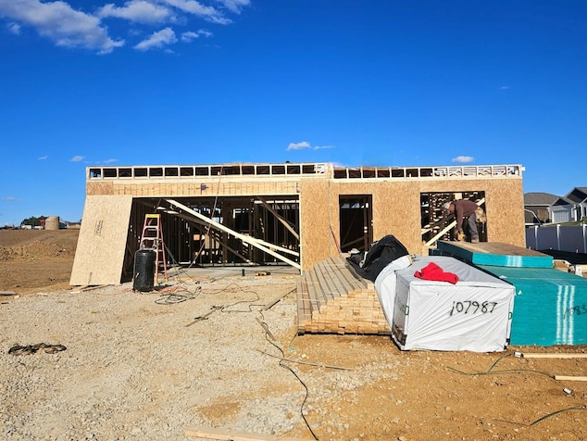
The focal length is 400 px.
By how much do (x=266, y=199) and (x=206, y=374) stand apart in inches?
538

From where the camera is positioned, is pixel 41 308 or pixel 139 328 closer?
pixel 139 328

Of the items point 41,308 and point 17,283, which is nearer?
point 41,308

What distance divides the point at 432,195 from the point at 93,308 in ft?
51.9

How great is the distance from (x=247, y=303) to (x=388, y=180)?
8.46 m

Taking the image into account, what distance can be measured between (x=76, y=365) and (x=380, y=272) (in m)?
5.54

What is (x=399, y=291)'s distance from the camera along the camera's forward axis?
695 centimetres

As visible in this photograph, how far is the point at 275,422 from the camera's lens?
4219mm

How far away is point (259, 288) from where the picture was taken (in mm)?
13133

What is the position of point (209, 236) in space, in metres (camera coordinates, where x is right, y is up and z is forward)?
(-4.78, -0.93, 22.58)

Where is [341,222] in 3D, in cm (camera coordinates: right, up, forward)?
(287, -14, 2381)

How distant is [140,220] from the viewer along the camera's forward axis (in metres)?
17.2

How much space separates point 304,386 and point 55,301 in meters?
9.43

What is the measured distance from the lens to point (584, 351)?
640cm

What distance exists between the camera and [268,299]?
36.5 ft

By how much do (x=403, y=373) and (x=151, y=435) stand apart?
3.36 meters

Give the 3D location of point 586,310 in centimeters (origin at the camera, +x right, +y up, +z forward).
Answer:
(488, -150, 658)

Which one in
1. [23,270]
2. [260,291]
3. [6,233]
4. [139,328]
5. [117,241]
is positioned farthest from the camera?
[6,233]

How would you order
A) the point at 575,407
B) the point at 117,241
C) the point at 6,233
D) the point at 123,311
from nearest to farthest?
the point at 575,407, the point at 123,311, the point at 117,241, the point at 6,233

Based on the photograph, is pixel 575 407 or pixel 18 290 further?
pixel 18 290

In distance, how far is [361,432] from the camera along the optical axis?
13.0 ft

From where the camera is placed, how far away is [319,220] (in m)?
15.9

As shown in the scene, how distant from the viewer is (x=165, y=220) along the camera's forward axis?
1975 centimetres
